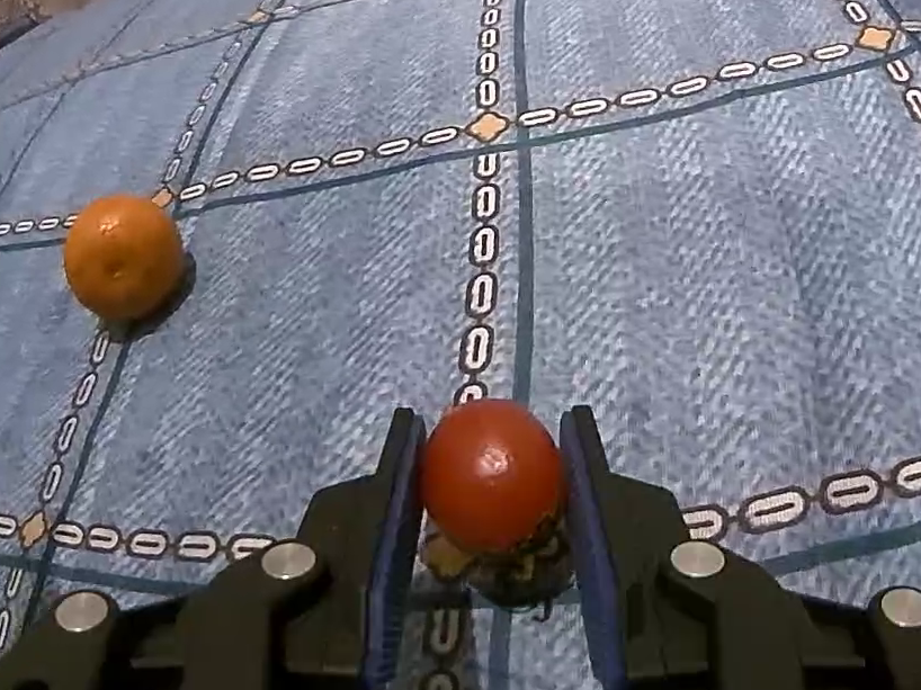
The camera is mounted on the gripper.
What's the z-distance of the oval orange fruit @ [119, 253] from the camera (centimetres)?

approx. 18.2 centimetres

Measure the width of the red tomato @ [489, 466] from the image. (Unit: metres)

approx. 0.023 metres

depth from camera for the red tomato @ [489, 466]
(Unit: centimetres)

approx. 10.2 centimetres

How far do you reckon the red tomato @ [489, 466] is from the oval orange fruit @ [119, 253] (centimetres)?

approx. 13.8 centimetres

